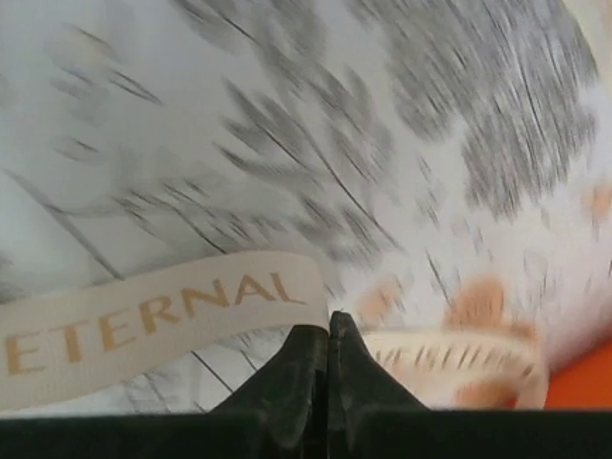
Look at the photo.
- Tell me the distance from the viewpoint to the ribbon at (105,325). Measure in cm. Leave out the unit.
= 12.4
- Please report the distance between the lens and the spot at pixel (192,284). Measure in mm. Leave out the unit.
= 131
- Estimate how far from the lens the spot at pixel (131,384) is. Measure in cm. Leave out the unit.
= 13.6
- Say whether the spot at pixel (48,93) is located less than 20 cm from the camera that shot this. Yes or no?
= yes
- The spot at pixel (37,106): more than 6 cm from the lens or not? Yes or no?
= yes
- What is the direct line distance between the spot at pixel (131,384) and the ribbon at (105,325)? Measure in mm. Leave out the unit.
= 21
